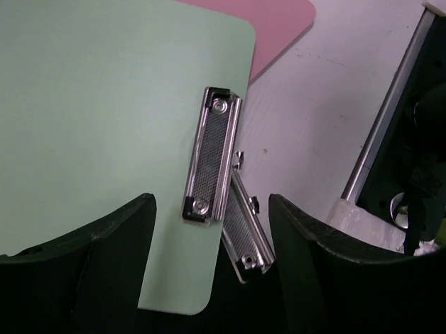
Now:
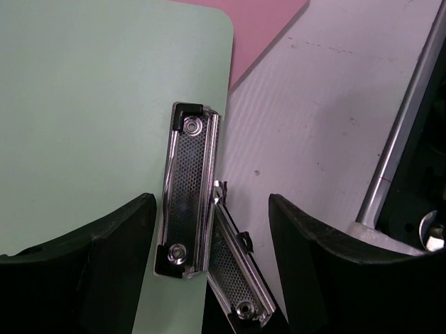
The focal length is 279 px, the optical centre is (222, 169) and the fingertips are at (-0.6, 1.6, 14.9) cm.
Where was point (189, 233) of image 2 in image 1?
[210, 190]
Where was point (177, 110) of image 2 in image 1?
[209, 92]
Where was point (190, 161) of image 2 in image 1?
[215, 133]
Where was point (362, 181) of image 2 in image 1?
[347, 165]
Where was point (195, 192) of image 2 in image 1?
[218, 158]
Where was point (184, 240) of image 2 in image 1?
[206, 195]
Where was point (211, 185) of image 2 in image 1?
[231, 153]
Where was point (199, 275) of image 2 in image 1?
[216, 224]
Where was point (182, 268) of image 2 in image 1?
[203, 217]
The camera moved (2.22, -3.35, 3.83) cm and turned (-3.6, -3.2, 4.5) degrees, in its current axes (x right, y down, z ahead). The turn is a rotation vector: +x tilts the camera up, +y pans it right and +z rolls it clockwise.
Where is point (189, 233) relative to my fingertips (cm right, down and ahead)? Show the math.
Same point in image 1: (210, 190)
Lens distortion: small
Corrected for the turn = (210, 190) rotated by (3.6, 3.2, -4.5) degrees = (227, 173)
Parallax in y = 173 - 233 = -60 px
Pixels from centre = 173 - 169 = 4 px
Depth = (focal length * move down - pixels from centre * move ahead) / parallax = (279 * (-3.35) - 4 * 3.83) / (-60) = (-934.65 - 15.32) / (-60) = -949.97 / (-60) = 15.8 cm
Right of the camera = (x - centre x) * depth / focal length = (189 - 222) * 15.8 / 279 = -1.9 cm
Down from the camera = (y - centre y) * depth / focal length = (233 - 169) * 15.8 / 279 = 3.6 cm
Offset = (right, down, depth) - fingertips = (-1.9, 3.6, 15.8) - (-0.6, 1.6, 14.9) = (-1.3, 2.0, 0.9) cm
Would the fingertips close on that exact spot? no
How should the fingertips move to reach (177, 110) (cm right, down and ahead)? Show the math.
Same point in image 1: (209, 92)
Lens distortion: small
Corrected for the turn = (209, 92) rotated by (3.6, 3.2, -4.5) degrees = (218, 74)
Parallax in x = 218 - 177 = 41 px
Pixels from centre = 218 - 222 = -4 px
Depth = (focal length * move right - pixels from centre * move ahead) / parallax = (279 * 2.22 - (-4) * 3.83) / 41 = (619.38 - (-15.32)) / 41 = 634.7 / 41 = 15.5 cm
Right of the camera = (x - centre x) * depth / focal length = (177 - 222) * 15.5 / 279 = -2.5 cm
Down from the camera = (y - centre y) * depth / focal length = (110 - 169) * 15.5 / 279 = -3.3 cm
Offset = (right, down, depth) - fingertips = (-2.5, -3.3, 15.5) - (-0.6, 1.6, 14.9) = (-1.9, -4.9, 0.6) cm
Would the fingertips close on that exact spot? no
